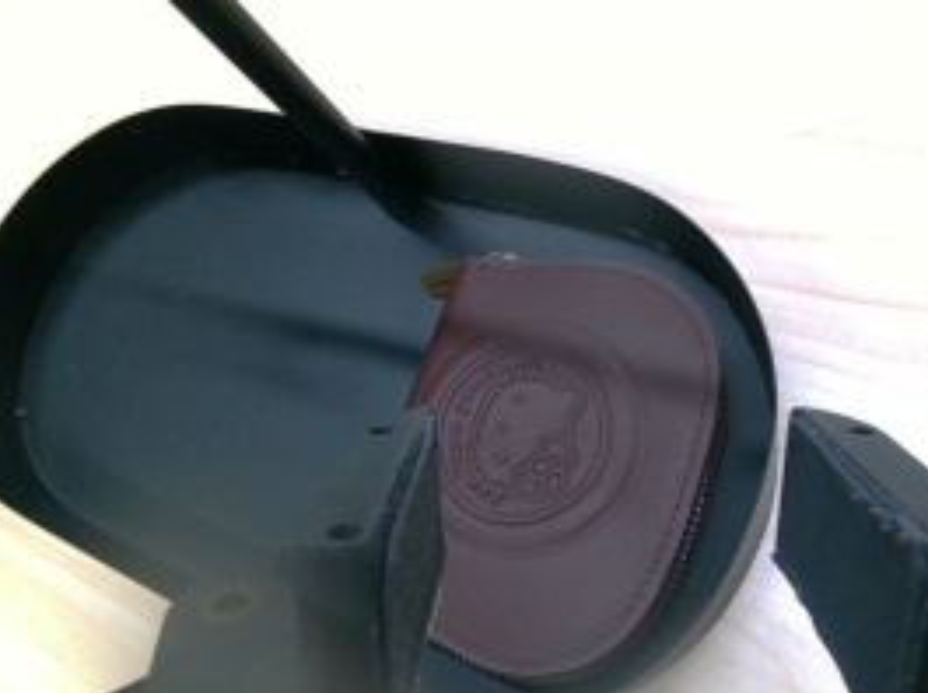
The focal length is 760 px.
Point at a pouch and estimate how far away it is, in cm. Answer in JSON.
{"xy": [576, 435], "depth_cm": 18.8}
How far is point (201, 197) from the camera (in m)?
0.30
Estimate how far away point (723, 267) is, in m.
0.20
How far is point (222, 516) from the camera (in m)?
0.25
